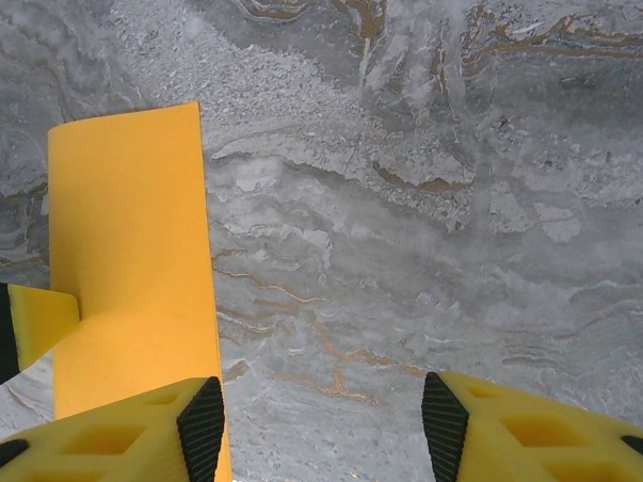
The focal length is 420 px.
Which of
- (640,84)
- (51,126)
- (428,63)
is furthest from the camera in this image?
(51,126)

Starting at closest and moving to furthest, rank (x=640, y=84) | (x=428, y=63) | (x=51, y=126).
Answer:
1. (x=640, y=84)
2. (x=428, y=63)
3. (x=51, y=126)

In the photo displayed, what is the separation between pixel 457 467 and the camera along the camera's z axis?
0.244 ft

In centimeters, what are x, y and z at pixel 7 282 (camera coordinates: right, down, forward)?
(-18.7, 2.4, 24.4)

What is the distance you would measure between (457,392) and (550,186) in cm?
10.4

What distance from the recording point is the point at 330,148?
7.17 inches

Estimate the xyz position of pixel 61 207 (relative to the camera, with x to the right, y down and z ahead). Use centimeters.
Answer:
(-14.9, -1.9, 23.5)

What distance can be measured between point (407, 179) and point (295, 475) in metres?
0.130

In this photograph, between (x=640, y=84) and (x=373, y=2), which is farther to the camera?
(x=373, y=2)

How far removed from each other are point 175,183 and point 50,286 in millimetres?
98

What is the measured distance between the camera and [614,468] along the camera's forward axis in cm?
5.7

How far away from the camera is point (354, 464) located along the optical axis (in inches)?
6.45

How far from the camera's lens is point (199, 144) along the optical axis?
206mm

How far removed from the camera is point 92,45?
0.793ft

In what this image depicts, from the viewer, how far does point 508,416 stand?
7.0 cm

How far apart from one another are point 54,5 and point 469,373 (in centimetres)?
31.5

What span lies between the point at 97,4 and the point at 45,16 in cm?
4.5

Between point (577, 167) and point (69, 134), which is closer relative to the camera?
point (577, 167)

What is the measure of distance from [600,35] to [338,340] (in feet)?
0.496

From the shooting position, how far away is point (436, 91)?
16.9 cm

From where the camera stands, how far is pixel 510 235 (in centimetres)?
15.4

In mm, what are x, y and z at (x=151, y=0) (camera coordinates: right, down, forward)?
(-95, -135, 229)
